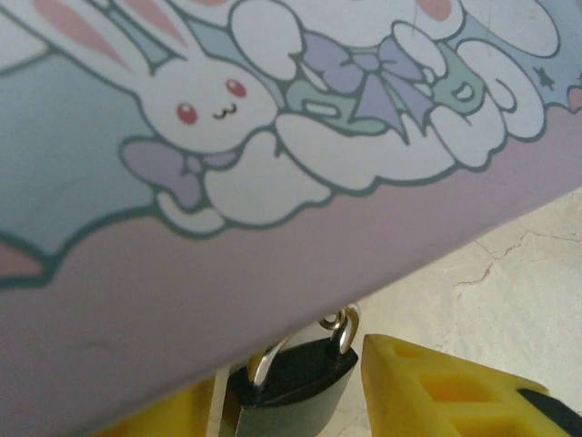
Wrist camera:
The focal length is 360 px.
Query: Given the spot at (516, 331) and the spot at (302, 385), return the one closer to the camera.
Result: the spot at (302, 385)
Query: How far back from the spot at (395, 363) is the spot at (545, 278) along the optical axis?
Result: around 110 millimetres
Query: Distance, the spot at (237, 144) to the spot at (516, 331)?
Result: around 163 millimetres
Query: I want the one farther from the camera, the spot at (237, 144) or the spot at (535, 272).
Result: the spot at (535, 272)
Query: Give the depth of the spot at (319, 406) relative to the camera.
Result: around 90 millimetres
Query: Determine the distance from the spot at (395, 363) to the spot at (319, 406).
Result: around 34 millimetres
